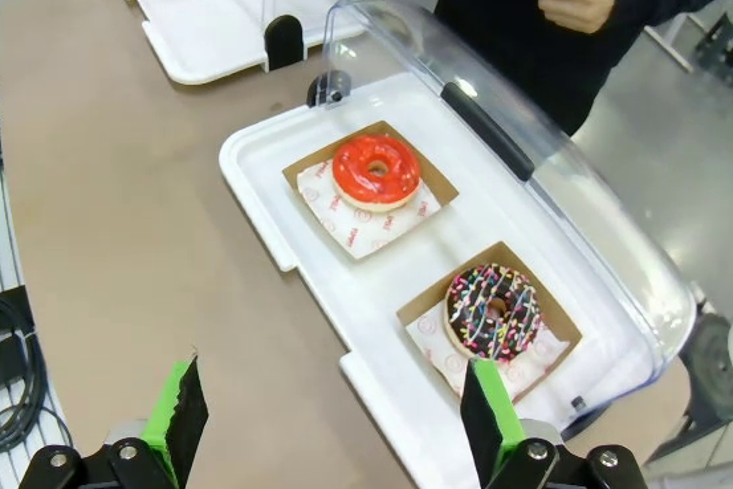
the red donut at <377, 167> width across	0.09 m.
